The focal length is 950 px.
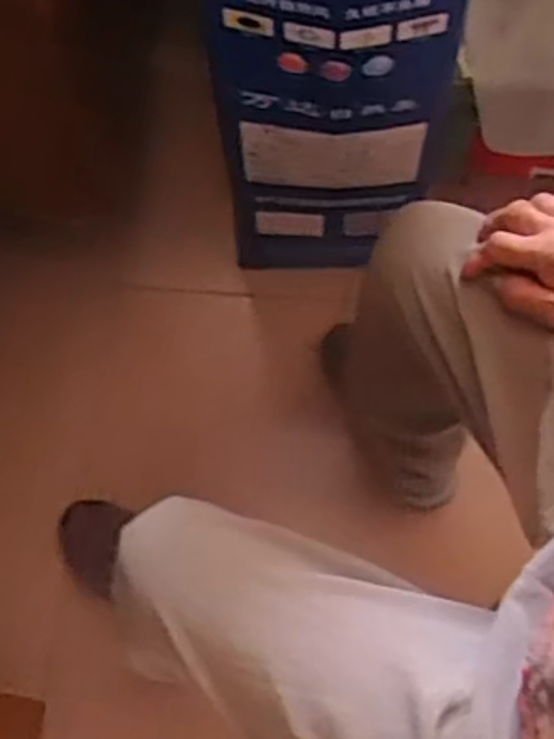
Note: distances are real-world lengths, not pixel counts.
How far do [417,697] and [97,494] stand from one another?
74.5 centimetres

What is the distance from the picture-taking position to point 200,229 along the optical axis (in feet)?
3.698

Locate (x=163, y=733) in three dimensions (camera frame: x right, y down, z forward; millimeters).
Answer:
(-124, 400, 1098)

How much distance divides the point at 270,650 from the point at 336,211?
55.6cm

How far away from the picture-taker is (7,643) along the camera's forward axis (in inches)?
44.67

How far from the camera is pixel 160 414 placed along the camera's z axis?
122.7 centimetres

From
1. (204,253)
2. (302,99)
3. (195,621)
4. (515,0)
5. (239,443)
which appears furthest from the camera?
(239,443)

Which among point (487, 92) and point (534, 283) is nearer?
point (534, 283)

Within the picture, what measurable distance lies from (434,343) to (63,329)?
0.590 meters

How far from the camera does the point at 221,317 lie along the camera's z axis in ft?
3.956

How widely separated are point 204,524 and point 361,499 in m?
0.697

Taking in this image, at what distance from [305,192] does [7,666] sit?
24.91 inches

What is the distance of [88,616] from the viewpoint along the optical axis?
1.181 meters

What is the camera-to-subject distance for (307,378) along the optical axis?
125.8 cm

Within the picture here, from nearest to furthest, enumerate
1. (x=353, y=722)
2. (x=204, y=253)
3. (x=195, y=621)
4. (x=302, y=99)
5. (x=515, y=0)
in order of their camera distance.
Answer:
(x=353, y=722), (x=195, y=621), (x=302, y=99), (x=515, y=0), (x=204, y=253)

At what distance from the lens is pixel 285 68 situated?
75.7 centimetres

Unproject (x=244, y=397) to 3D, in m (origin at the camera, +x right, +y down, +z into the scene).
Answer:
(-0.041, 0.035, 1.251)

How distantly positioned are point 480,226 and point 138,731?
0.715 meters

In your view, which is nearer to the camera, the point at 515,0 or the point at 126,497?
the point at 515,0

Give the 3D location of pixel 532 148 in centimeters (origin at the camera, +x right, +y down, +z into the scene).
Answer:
(28.5, -24.6, 102.6)

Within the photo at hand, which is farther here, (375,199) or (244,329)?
(244,329)

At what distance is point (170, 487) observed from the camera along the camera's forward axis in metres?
1.250

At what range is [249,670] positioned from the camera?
0.579m
